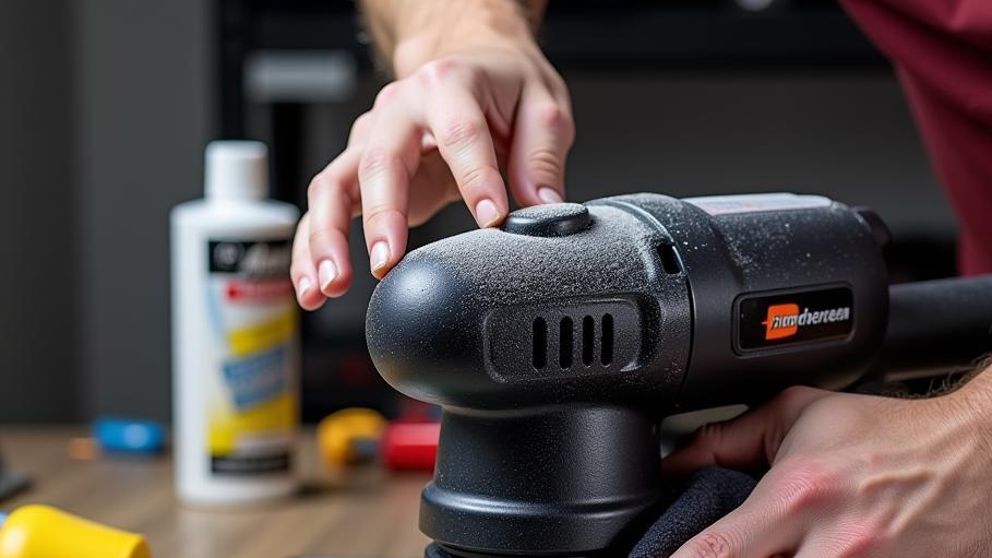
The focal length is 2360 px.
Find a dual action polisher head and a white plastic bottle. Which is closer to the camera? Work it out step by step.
Dual action polisher head: pixel (589, 473), depth ~ 84.6 cm
White plastic bottle: pixel (235, 336), depth ~ 122.4 cm
Compare the depths: 84.6 < 122.4
Answer: dual action polisher head
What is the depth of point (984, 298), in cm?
96.8
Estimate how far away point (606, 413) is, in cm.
84.8
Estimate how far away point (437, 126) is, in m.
0.957
